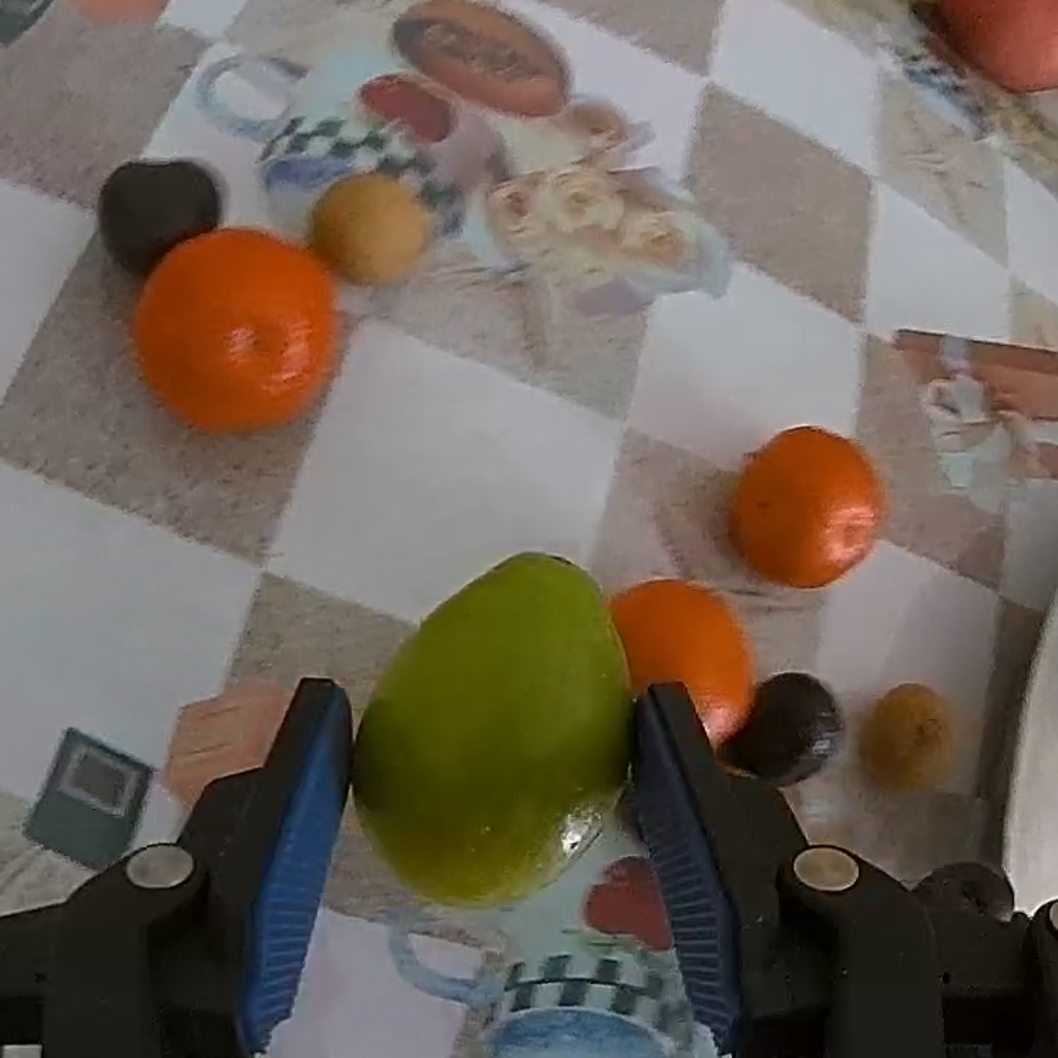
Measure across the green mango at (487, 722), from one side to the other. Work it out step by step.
True span ≈ 3.7 cm
Edges: (399, 650), (605, 818)
Span in pixels = √((605 − 399)² + (818 − 650)²) = 266 px
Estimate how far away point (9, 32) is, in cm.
18.8
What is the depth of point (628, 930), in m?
0.17
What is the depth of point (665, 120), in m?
0.24
